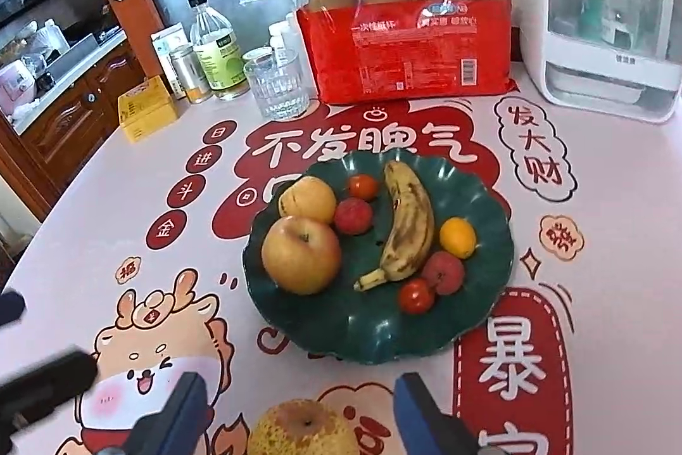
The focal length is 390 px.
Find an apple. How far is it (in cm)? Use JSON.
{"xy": [299, 252], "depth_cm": 29.9}
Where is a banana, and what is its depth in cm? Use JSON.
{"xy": [409, 244], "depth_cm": 30.1}
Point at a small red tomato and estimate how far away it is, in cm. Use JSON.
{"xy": [416, 298], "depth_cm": 28.5}
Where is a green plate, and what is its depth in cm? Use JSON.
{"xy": [359, 327], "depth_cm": 30.0}
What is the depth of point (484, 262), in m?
0.295
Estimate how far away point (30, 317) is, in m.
0.427
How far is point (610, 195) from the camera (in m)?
0.317
